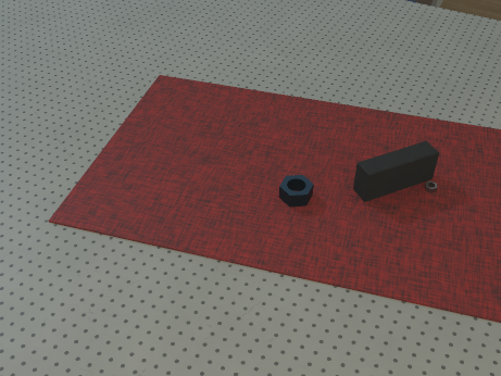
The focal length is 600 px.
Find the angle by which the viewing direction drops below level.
roughly 42°
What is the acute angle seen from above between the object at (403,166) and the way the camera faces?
roughly 65°
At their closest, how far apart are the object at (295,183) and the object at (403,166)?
roughly 3.7cm
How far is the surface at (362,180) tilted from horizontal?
roughly 89°
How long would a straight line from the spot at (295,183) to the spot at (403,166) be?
roughly 9.3cm
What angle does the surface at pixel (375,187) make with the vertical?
roughly 0°
